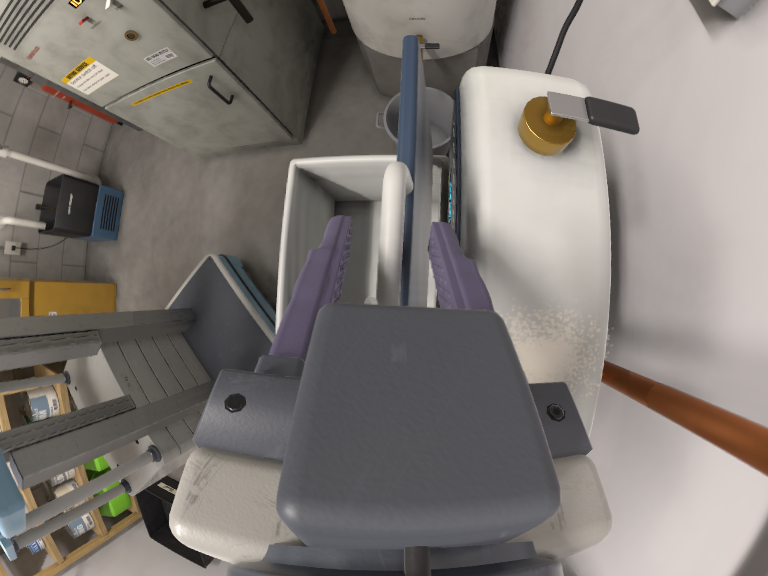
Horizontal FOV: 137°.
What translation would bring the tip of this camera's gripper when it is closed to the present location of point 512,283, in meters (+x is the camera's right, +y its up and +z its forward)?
(0.081, -0.026, 0.032)

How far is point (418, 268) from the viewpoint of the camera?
9.34 inches

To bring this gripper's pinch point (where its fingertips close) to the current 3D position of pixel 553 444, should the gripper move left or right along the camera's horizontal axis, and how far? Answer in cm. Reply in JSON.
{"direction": "right", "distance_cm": 3.0}

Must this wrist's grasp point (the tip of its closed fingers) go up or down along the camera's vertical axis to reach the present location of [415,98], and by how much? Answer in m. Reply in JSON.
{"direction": "up", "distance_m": 0.094}

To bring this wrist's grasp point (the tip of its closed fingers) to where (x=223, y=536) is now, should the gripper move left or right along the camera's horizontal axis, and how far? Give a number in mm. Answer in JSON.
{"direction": "left", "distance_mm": 29}

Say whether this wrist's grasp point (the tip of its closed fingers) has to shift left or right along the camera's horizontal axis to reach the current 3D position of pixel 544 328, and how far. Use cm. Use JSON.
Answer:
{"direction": "right", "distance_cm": 10.3}

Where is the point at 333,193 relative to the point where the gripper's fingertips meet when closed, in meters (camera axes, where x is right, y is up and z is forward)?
(-0.101, 0.154, 0.430)

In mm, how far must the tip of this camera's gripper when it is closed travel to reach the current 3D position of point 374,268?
472

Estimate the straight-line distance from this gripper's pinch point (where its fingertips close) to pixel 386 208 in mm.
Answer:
23

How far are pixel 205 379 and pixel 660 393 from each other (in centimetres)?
123.1

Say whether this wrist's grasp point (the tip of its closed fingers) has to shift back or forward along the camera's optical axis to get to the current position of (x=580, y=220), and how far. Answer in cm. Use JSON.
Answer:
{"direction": "forward", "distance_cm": 2.5}

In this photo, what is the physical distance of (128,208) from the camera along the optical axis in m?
1.403

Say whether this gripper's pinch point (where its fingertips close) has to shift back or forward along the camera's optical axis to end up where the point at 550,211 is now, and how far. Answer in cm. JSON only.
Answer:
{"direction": "forward", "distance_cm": 2.8}

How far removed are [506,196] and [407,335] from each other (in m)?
0.186

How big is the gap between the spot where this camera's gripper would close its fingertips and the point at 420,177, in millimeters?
78

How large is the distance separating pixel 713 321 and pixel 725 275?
45 millimetres

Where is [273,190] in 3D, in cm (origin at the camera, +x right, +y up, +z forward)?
(-46.4, 40.9, 124.8)

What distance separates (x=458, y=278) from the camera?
0.385 ft

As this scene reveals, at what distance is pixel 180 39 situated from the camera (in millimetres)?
499

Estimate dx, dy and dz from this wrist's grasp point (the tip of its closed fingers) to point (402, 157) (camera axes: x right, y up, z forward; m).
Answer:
(0.008, 0.050, 0.016)
